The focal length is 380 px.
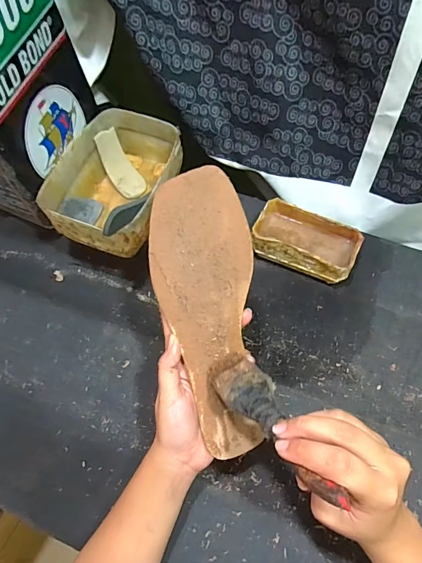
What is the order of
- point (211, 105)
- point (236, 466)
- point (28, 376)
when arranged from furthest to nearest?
point (211, 105) → point (28, 376) → point (236, 466)

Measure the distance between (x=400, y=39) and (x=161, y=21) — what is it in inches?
11.36

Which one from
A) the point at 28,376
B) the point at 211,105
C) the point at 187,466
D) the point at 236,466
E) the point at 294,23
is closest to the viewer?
the point at 187,466

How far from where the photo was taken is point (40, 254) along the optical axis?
565 mm

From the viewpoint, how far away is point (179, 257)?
323mm

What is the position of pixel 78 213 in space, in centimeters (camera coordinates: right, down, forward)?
(-16.7, -8.1, 51.3)

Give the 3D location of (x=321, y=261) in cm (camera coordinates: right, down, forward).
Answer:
(12.8, -2.0, 43.2)

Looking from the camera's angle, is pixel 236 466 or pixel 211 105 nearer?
pixel 236 466

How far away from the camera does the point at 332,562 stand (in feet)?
1.03

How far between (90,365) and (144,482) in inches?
6.63

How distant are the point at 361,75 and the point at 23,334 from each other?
0.51 metres

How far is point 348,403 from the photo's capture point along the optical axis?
0.40 m

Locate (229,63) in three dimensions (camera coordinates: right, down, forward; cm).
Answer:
(2.7, -28.7, 55.8)

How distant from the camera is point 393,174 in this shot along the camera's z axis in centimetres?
54.8

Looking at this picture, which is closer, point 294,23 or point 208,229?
point 208,229

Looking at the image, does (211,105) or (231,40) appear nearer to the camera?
(231,40)

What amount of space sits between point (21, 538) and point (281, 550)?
44.64 inches

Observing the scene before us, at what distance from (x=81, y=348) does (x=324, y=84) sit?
0.46 m

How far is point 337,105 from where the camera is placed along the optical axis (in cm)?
53.4

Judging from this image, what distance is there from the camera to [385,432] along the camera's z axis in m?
0.37

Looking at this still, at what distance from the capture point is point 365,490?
0.19 m

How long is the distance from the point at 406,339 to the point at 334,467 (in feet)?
0.98

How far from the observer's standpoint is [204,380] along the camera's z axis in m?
0.32
